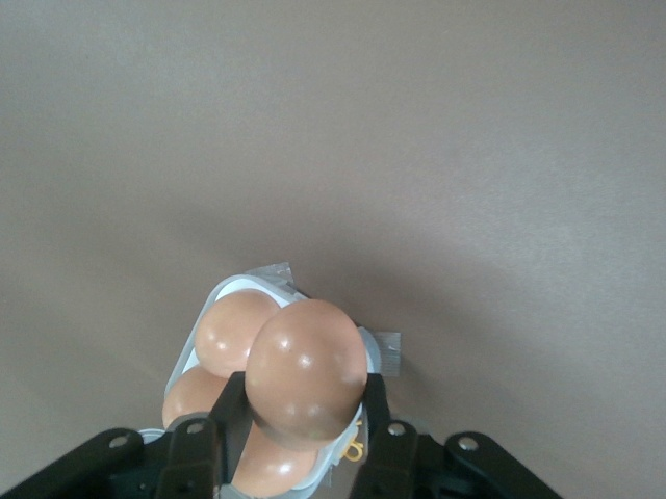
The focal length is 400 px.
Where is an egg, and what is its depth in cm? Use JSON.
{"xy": [306, 373], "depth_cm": 13.4}
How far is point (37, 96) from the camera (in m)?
0.303
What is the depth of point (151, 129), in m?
0.274
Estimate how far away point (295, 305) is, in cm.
15.5
